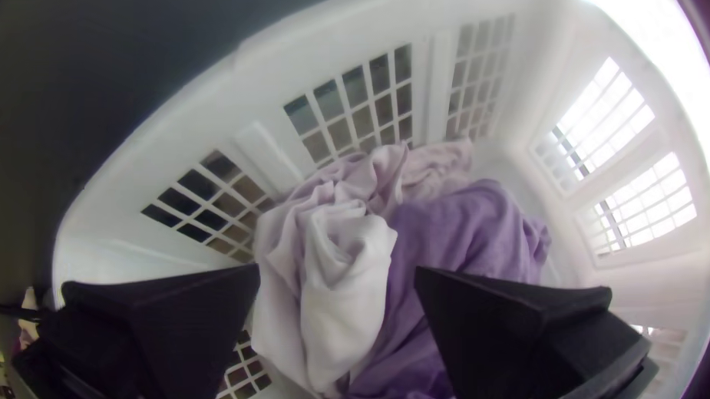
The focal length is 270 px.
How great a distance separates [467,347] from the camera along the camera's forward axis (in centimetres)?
7.0

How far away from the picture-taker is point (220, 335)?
6.9 cm

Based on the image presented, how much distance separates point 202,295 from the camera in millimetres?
62

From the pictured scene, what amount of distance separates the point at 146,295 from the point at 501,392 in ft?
0.314

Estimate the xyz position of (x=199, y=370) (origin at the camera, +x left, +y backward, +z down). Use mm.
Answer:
(45, -56, 51)

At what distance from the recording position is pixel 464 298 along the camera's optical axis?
7.3 cm

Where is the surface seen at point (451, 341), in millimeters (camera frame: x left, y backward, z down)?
(-34, -78, 49)

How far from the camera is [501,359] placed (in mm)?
54

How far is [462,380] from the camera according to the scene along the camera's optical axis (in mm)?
69

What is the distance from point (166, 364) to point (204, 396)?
0.079ft

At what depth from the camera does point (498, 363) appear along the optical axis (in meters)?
0.055

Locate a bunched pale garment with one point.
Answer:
(344, 261)

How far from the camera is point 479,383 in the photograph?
0.200ft
